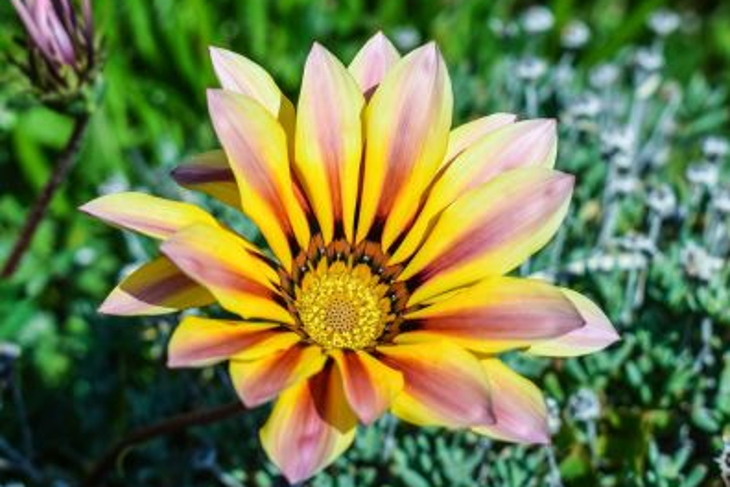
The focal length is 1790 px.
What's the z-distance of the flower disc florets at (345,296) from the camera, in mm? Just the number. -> 276
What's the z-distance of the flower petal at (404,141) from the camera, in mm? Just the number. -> 261
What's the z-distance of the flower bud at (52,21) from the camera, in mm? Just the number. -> 295
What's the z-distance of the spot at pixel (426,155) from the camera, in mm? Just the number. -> 259
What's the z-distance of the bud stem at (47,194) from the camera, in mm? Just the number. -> 314
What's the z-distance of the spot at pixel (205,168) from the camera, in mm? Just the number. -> 265
